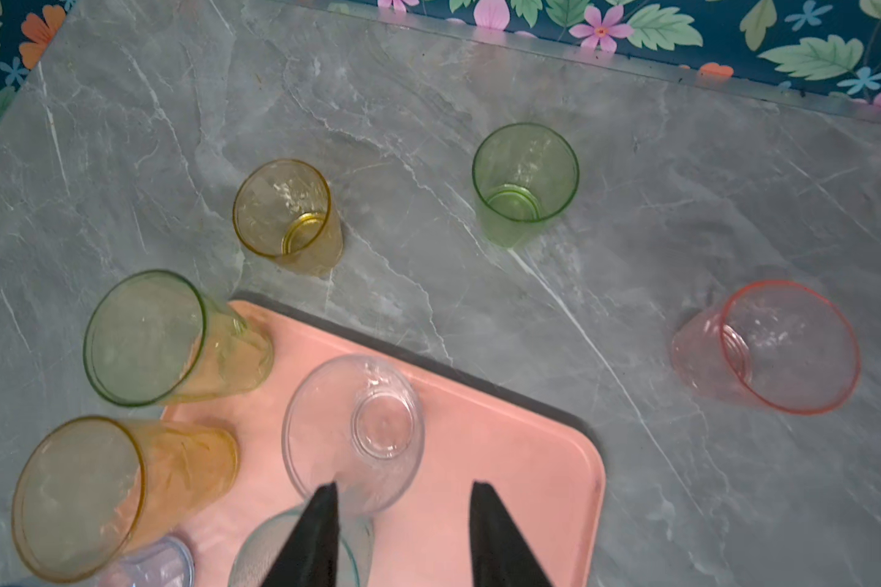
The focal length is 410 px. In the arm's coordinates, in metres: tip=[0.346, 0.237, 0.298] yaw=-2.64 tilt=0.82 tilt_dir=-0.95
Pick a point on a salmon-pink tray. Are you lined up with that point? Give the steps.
Salmon-pink tray: pixel (489, 441)
Spot straight below the gripper: (435, 446)
Gap right in the image ≈ 0.047 m
Gap up in the image ≈ 0.004 m
Image right, in the arm's axes = (cos(yaw), sin(yaw)) = (cos(-2.64), sin(-2.64)) = (-0.877, -0.481)
Image up, in the arm's axes = (-sin(yaw), cos(yaw)) = (0.481, -0.877)
Move = gap right × image right + gap up × image up = 0.047 × (-0.877, -0.481) + 0.004 × (0.481, -0.877) = (-0.039, -0.026) m
New position = tip + move = (0.346, 0.237) + (-0.039, -0.026) = (0.307, 0.211) m
Length of the move = √((-0.039)² + (-0.026)²) = 0.047 m
Lined up (within 0.02 m)? 0.047 ≥ 0.02, so no
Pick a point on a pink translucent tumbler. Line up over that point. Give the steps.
Pink translucent tumbler: pixel (750, 334)
Spot straight below the gripper: (435, 446)
Gap right in the image ≈ 0.274 m
Gap up in the image ≈ 0.084 m
Image right, in the arm's axes = (cos(yaw), sin(yaw)) = (cos(-2.64), sin(-2.64)) = (-0.877, -0.481)
Image up, in the arm's axes = (-sin(yaw), cos(yaw)) = (0.481, -0.877)
Move = gap right × image right + gap up × image up = 0.274 × (-0.877, -0.481) + 0.084 × (0.481, -0.877) = (-0.200, -0.205) m
New position = tip + move = (0.346, 0.237) + (-0.200, -0.205) = (0.146, 0.032) m
Length of the move = √((-0.200)² + (-0.205)²) = 0.286 m
Already lined up (within 0.02 m)? 0.286 ≥ 0.02, so no
